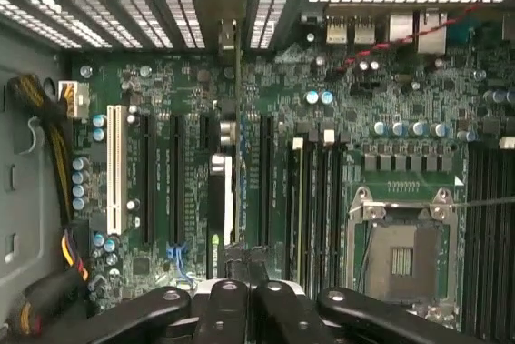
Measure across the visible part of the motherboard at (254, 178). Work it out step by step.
True size ≈ 27.2 cm
Edge pixels: (73, 177), (468, 180)
Size in pixels = √((468 - 73)² + (180 - 177)²) = 395 px
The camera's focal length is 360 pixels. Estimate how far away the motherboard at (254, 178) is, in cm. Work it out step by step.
Depth = focal length · true size / size in pixels = 360 · 27.2 / 395 = 24.8 cm
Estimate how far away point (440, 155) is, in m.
0.24
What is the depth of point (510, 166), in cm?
24.1
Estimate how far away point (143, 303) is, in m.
0.10
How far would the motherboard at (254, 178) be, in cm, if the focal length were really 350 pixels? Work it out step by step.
Depth = focal length · true size / size in pixels = 350 · 27.2 / 395 = 24.1 cm
